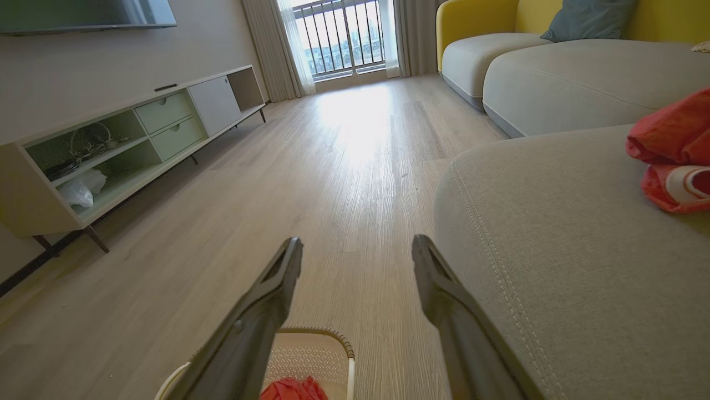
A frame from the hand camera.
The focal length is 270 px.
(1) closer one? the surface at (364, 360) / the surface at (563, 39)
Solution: the surface at (364, 360)
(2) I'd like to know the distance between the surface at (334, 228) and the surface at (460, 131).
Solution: 0.97 m
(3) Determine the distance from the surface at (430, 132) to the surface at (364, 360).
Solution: 1.32 m
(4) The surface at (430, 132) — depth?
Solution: 1.59 m
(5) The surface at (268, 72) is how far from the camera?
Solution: 3.44 m
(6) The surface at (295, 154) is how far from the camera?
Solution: 1.73 m
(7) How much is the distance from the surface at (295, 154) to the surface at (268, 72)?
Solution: 2.27 m
